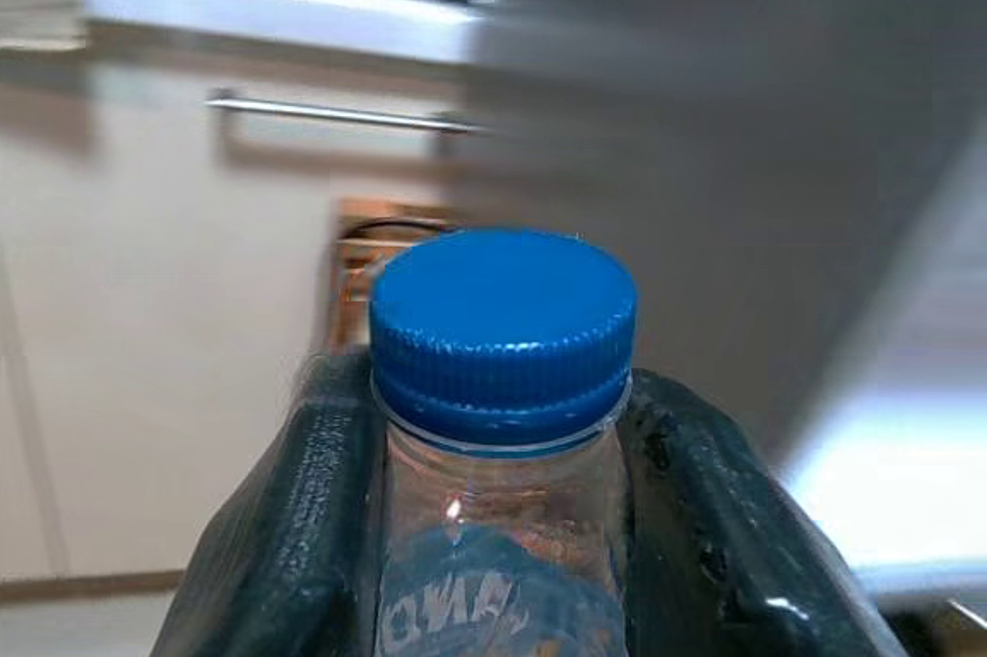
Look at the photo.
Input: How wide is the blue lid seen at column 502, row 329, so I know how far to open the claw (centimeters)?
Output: 2.8 centimetres
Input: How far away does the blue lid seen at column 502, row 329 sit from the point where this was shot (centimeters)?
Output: 6.9 centimetres
